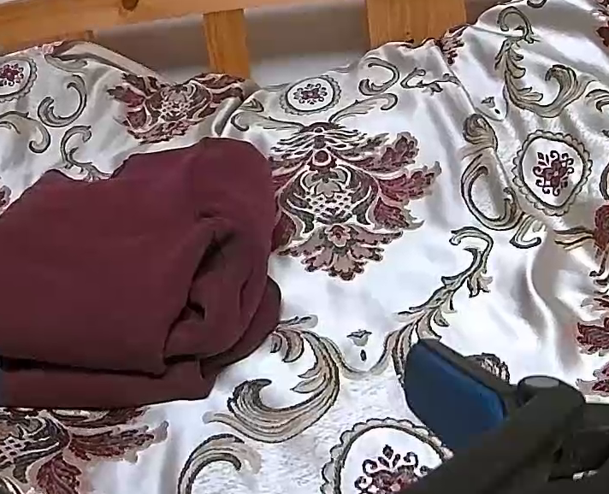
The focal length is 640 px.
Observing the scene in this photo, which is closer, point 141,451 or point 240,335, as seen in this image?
point 141,451

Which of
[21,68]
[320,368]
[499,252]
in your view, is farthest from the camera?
[21,68]

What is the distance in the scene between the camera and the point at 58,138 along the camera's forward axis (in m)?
0.62

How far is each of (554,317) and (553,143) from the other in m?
0.19

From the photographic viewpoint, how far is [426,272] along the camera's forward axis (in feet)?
1.37

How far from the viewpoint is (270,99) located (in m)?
0.66

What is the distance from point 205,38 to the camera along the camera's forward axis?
714 millimetres

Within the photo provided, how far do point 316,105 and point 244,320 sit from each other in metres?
0.34

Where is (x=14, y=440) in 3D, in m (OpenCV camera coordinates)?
(-0.147, 0.104, 0.296)

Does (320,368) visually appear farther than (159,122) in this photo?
No

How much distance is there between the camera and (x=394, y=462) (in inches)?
10.94

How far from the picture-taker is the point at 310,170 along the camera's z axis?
504 millimetres

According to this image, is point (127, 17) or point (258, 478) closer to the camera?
point (258, 478)

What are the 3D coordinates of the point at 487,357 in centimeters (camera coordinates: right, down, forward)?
(10.0, 6.0, 33.1)

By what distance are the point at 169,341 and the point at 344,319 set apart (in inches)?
4.60

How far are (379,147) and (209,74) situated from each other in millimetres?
272

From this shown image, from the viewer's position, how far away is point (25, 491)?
0.27 metres

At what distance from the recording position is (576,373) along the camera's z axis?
0.30 meters

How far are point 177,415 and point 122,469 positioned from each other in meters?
0.04

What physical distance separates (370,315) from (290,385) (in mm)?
78

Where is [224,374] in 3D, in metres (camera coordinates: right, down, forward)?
(-0.042, 0.070, 0.341)

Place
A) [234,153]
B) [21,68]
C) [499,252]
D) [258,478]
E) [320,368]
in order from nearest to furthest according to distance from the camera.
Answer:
[258,478] < [320,368] < [499,252] < [234,153] < [21,68]

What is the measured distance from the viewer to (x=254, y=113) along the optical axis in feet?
2.02
